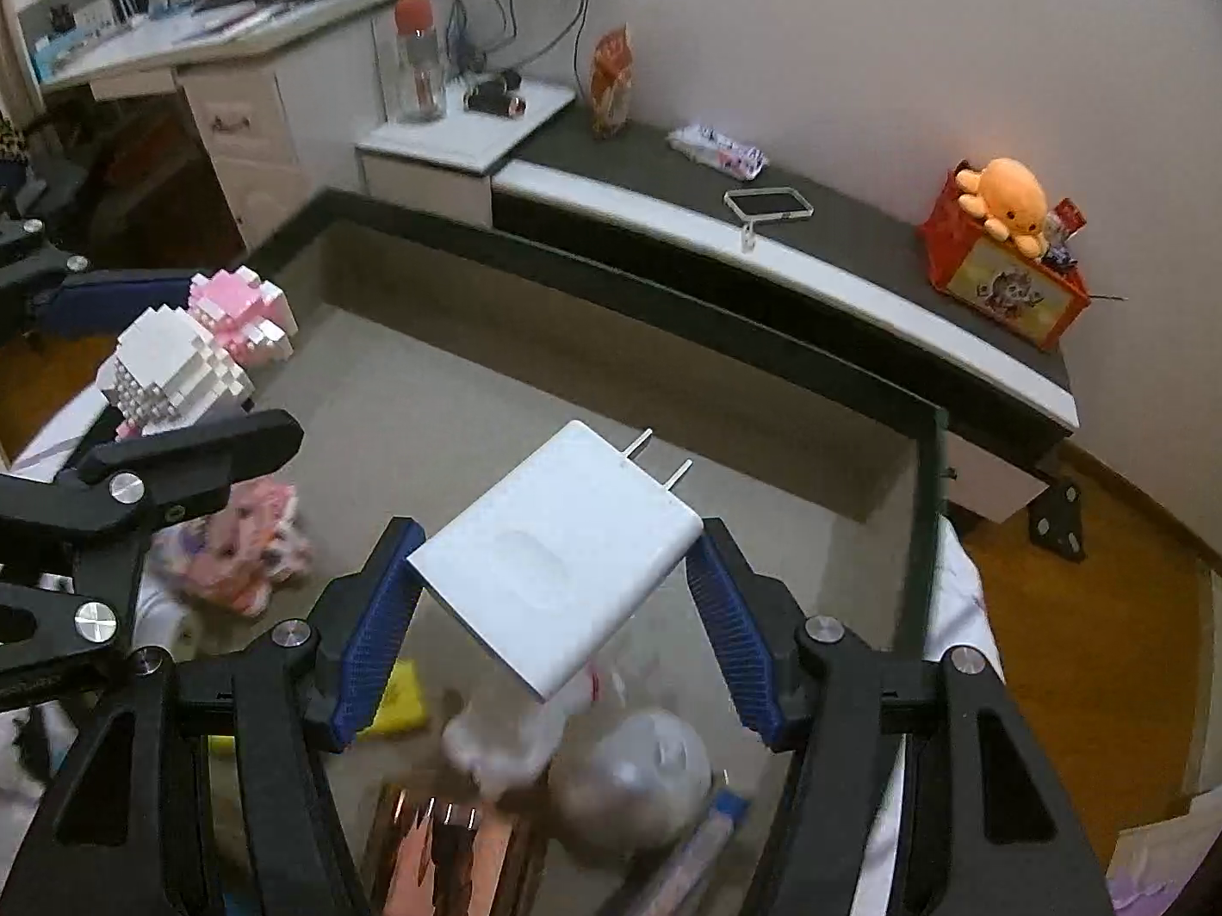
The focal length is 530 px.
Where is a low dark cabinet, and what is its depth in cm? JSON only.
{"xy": [822, 237], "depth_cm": 81.7}
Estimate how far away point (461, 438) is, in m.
0.21
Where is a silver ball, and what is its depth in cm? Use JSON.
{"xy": [633, 770], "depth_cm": 10.3}
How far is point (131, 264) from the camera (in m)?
1.35
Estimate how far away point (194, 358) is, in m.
0.10
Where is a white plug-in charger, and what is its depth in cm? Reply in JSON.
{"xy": [555, 568], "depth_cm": 9.8}
